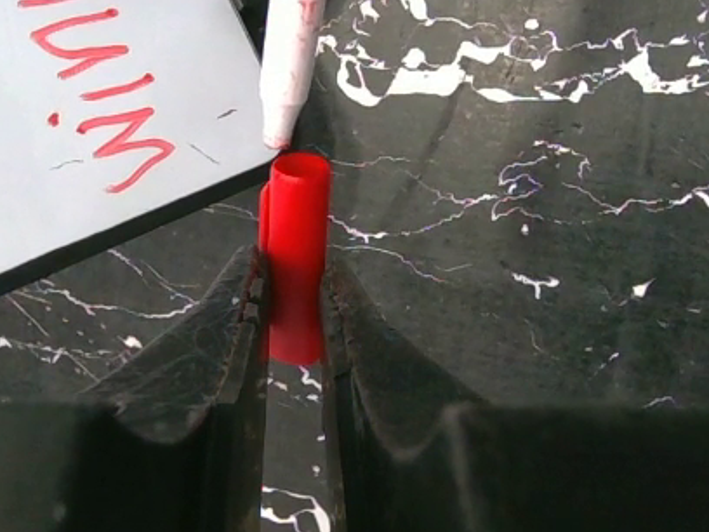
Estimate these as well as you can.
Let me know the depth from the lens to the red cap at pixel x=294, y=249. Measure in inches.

It's about 5.3 inches away.

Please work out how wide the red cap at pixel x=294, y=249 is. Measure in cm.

Around 1.1 centimetres across.

